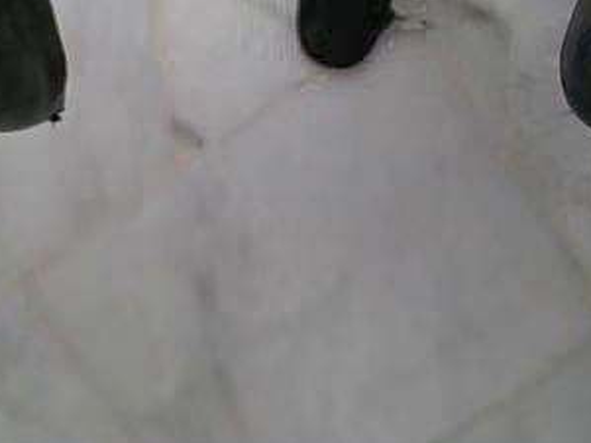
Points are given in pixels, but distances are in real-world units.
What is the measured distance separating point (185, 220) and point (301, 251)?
104 mm

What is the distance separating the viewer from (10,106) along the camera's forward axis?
0.10m

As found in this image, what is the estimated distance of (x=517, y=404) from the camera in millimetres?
675

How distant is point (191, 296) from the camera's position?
68.7 cm

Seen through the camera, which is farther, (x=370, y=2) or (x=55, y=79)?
(x=370, y=2)

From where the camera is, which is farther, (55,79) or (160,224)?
(160,224)

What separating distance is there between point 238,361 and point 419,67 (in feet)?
0.98

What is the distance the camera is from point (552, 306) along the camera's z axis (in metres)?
0.66

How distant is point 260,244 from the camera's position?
0.68m

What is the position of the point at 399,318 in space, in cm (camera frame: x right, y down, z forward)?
(8.9, 8.3, 67.4)

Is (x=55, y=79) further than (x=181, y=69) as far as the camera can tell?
No

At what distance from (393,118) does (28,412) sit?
0.42 metres

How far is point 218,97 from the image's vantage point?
66.4 centimetres

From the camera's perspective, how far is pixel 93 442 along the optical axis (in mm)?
707

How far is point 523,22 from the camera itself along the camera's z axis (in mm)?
629

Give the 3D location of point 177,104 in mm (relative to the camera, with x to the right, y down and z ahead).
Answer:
(-102, -101, 668)

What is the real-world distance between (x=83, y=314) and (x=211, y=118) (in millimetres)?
208

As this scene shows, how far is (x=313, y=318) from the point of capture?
681 mm

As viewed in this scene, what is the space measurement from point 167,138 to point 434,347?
0.958ft

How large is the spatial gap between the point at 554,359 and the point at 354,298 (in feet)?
0.58

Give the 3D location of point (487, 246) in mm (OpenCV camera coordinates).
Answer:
(161, 20, 656)
